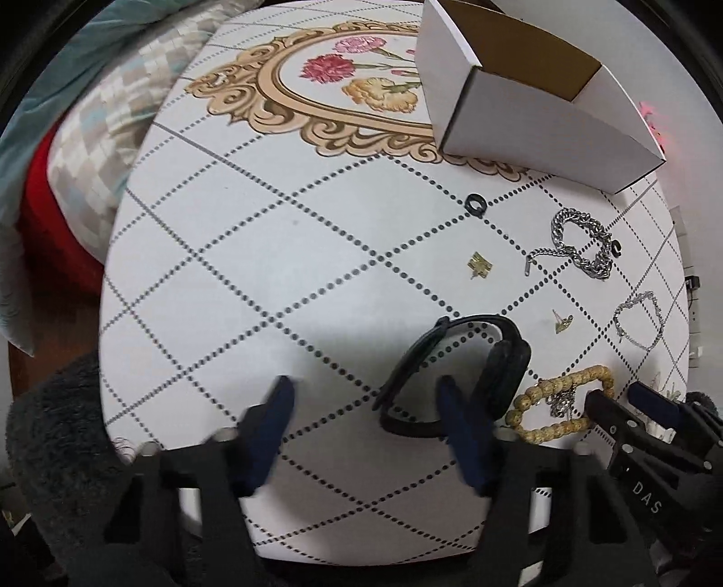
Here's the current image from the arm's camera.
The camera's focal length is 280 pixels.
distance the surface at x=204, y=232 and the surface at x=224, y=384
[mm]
88 mm.
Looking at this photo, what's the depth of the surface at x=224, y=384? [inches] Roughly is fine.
5 in.
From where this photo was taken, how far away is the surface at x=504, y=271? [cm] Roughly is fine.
14 cm.
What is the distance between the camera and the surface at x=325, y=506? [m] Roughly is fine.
0.12 m.
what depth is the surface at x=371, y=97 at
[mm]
155 mm.
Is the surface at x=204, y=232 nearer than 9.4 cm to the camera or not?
No.
